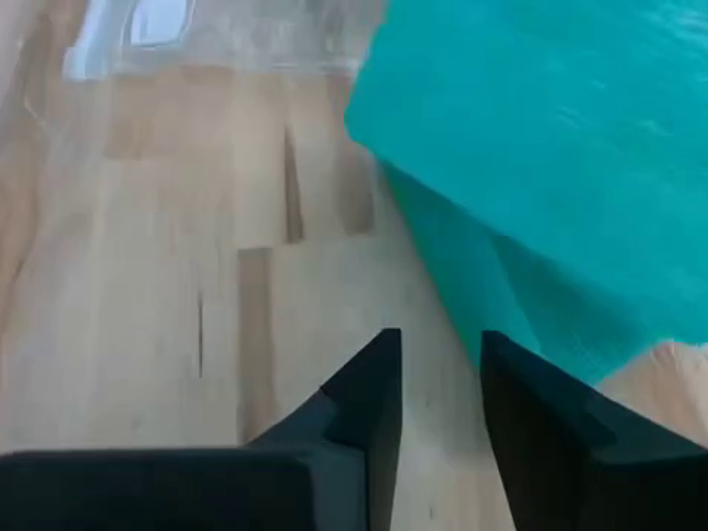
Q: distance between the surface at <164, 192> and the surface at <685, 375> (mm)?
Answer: 160 millimetres
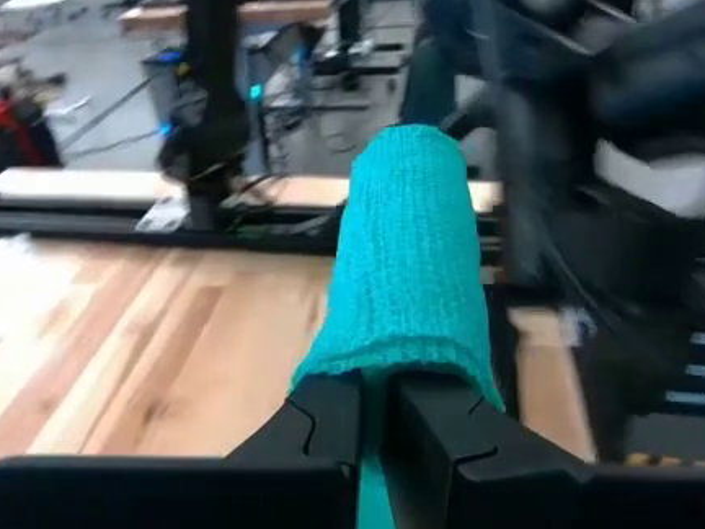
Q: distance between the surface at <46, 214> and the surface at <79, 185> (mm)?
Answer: 86 millimetres
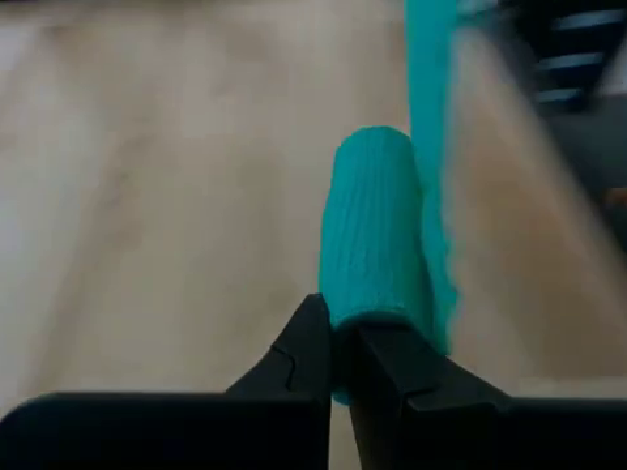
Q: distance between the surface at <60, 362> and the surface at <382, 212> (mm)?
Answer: 142 millimetres
